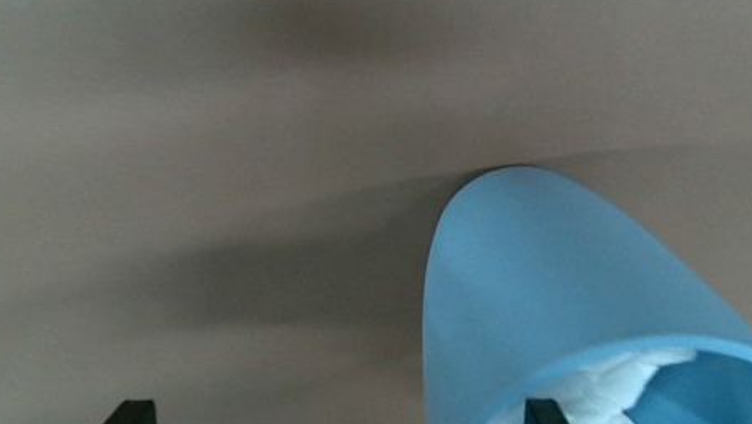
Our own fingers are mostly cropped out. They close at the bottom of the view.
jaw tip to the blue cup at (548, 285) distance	0.06 meters
